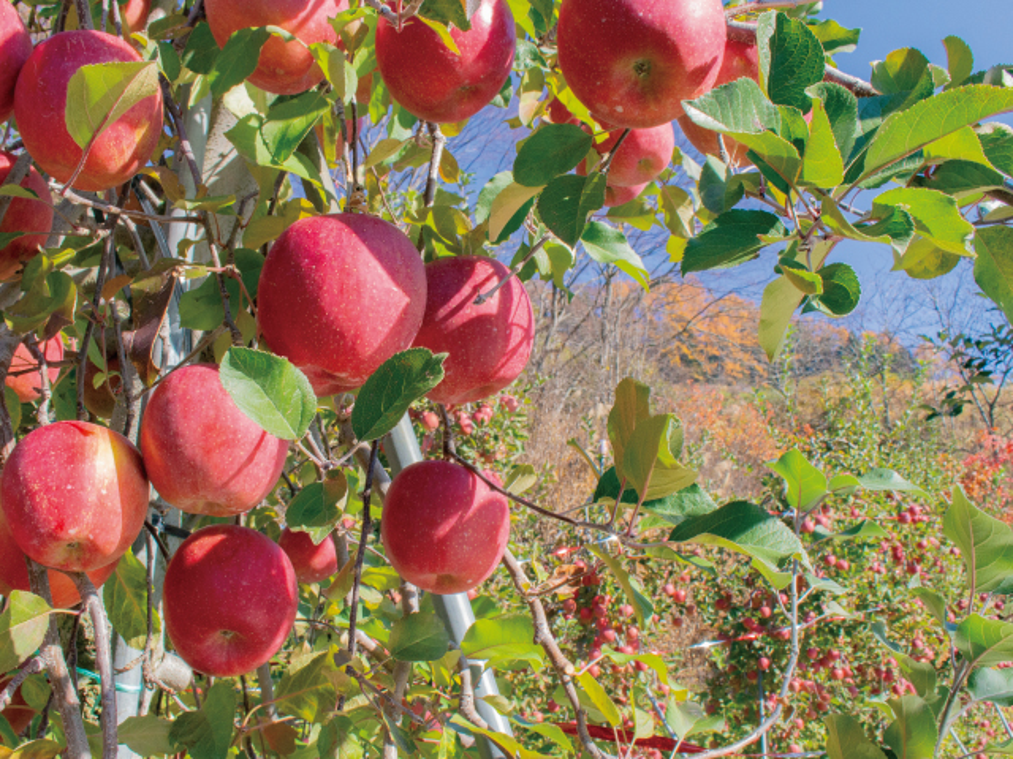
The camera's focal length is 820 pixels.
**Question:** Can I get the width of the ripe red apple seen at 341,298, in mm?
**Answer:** About 92 mm

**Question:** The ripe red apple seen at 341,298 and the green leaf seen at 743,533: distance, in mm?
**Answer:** About 256 mm

